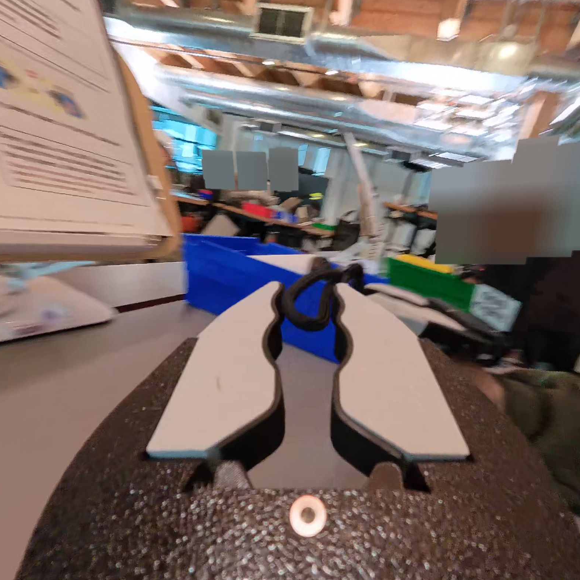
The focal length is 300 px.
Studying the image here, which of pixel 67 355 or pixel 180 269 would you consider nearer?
pixel 67 355

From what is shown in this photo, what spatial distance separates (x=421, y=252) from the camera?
316.8 centimetres

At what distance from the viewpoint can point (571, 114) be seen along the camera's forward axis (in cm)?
282.1

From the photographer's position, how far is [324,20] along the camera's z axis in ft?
11.237

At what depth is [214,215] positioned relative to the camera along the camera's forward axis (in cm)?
384.4

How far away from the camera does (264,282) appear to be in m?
0.399

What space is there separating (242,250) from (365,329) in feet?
1.672

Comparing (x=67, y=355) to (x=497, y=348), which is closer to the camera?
(x=497, y=348)

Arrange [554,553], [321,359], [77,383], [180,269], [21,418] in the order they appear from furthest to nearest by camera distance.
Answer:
[180,269] → [321,359] → [77,383] → [21,418] → [554,553]

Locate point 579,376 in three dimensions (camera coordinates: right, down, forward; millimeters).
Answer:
(3271, 979, 3073)

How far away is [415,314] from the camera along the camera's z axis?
20.5 cm

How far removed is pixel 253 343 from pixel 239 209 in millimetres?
3841

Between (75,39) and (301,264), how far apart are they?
0.311 meters

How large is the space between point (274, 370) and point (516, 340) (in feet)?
0.884

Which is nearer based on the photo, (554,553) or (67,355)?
(554,553)

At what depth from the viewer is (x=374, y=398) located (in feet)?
0.233

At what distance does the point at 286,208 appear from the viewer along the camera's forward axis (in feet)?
12.845

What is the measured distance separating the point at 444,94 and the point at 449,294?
5024mm

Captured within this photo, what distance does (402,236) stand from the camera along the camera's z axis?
4.196 m

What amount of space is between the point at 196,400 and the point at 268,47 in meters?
4.671

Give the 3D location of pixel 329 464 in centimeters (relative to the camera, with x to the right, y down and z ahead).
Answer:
(3.1, 13.5, 21.8)

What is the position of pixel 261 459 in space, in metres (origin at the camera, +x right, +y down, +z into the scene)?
(-0.007, 0.043, 0.072)

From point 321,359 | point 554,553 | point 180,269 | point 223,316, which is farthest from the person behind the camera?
point 180,269
